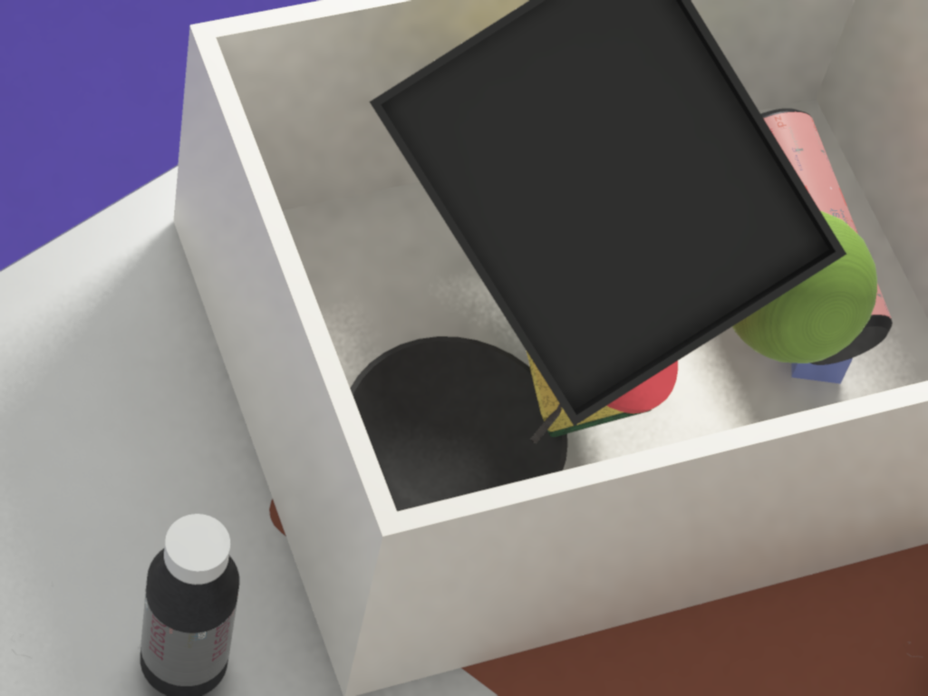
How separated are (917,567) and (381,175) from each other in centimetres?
36.3

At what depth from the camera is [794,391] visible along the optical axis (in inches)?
59.03

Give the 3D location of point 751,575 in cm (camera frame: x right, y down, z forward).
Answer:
(14.9, 11.8, 141.5)

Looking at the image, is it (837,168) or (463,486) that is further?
(837,168)

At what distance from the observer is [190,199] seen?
145.3 cm

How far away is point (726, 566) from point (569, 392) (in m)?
0.133

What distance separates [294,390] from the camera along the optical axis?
52.15 inches

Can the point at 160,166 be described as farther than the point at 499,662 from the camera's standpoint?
Yes

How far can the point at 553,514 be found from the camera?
1267 millimetres

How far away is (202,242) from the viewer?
57.01 inches

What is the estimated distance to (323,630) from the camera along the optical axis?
1.378 meters

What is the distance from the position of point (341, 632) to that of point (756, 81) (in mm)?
438

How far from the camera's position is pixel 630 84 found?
1326mm

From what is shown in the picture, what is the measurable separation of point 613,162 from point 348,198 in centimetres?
24.2

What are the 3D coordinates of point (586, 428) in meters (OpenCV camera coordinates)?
(0.064, 0.042, 1.423)

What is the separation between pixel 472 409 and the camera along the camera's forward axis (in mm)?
1458

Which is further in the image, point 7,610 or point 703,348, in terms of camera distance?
point 703,348

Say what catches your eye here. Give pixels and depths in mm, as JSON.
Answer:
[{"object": "tray", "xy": [608, 187], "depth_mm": 1330}]
